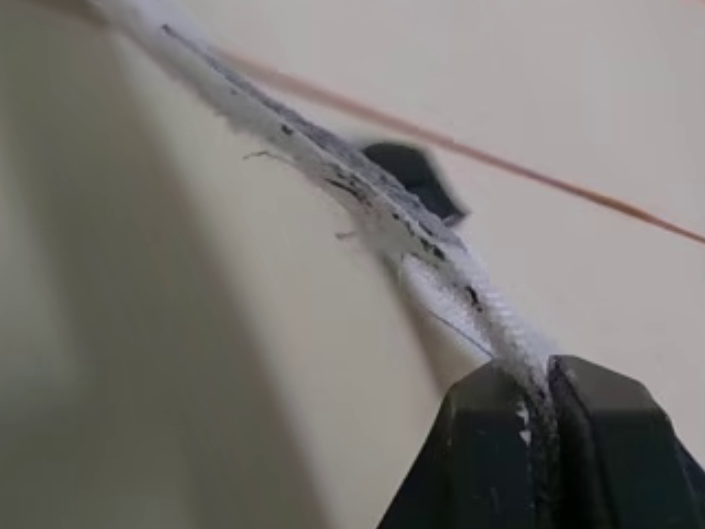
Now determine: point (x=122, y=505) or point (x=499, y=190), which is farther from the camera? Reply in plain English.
Point (x=499, y=190), it's more distant.
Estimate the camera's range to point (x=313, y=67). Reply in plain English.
Close to 16.6 centimeters.
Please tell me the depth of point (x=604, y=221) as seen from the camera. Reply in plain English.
It's roughly 23.8 centimeters from the lens.
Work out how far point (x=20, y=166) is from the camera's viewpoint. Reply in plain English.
10.9 centimeters, roughly.
